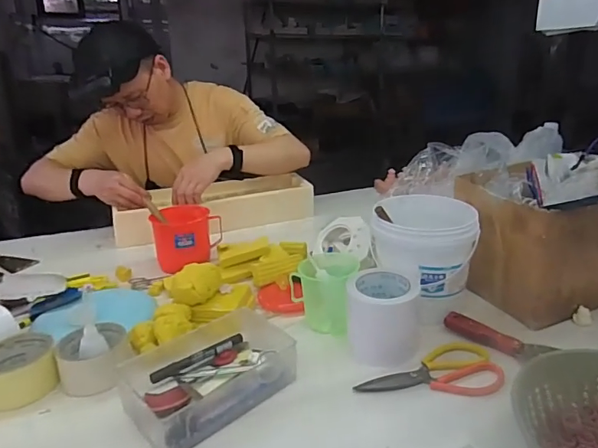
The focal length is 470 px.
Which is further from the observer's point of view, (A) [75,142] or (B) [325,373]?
(A) [75,142]

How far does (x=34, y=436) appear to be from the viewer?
0.615 metres

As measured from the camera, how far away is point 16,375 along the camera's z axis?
0.650 meters

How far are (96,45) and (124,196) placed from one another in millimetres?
340

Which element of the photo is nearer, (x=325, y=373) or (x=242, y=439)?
(x=242, y=439)

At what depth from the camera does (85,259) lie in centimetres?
106.3

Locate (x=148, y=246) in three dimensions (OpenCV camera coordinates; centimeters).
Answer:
(-33.1, 4.8, 108.5)

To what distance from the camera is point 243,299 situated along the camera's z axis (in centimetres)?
80.9

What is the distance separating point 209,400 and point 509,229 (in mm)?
517

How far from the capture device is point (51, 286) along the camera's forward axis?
91.0 cm

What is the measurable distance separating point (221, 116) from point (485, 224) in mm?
791

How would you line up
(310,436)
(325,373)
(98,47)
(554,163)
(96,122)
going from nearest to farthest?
(310,436), (325,373), (554,163), (98,47), (96,122)

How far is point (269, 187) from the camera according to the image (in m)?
1.314

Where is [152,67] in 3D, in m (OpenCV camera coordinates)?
(-0.345, -0.374, 1.117)

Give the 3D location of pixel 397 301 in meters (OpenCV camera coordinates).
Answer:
(0.145, 0.113, 0.685)

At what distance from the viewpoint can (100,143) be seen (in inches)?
50.93

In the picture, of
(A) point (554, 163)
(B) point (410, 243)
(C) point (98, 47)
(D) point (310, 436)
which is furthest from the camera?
(C) point (98, 47)

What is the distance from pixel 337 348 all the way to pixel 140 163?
852 millimetres

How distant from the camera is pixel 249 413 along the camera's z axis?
2.002ft

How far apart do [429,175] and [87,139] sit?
0.917 m

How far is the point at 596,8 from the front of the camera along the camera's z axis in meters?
1.058

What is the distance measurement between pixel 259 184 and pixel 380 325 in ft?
2.320

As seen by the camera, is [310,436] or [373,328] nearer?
[310,436]
